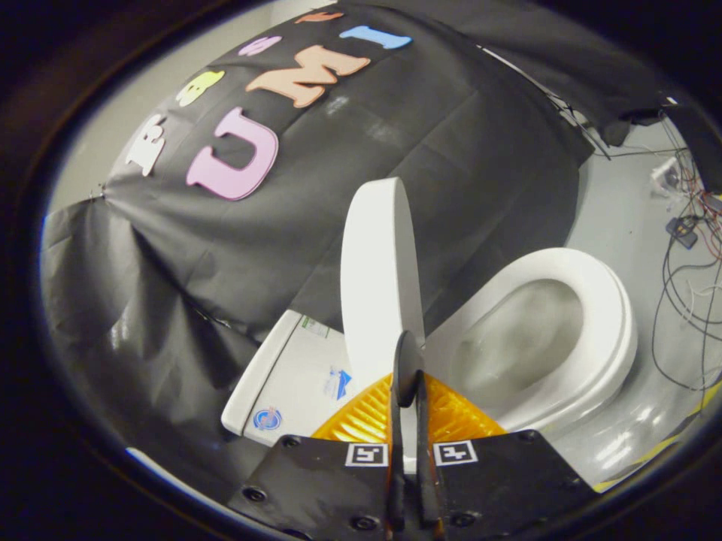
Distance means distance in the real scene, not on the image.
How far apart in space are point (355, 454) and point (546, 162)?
0.954 m

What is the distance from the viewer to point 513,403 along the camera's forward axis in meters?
0.193

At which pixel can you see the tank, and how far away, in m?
[281, 383], 0.346 m

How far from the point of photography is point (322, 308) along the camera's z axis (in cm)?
73.8

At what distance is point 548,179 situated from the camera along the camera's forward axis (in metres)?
0.603

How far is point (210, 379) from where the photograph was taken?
1.693 ft

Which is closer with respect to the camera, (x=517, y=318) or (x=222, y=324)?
(x=517, y=318)

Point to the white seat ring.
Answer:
(608, 300)

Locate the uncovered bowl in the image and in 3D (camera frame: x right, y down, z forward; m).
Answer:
(522, 338), at (0.291, 0.144, 0.365)

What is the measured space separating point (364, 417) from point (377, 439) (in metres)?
0.018

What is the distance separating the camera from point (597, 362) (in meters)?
0.134

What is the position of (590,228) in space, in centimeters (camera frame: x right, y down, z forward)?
(73.9, -17.5, 53.6)

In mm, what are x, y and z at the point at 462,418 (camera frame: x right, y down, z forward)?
(42, 77, 84)

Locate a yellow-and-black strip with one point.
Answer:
(717, 383)

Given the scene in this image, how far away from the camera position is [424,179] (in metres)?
0.623

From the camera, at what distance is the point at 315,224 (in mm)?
671

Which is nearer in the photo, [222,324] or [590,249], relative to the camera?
[590,249]

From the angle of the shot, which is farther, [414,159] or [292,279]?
[292,279]

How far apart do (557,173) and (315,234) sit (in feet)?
2.790

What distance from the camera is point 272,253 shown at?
695mm

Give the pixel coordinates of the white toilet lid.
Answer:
(377, 278)

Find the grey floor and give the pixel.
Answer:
(620, 210)

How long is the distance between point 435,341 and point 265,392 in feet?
1.030
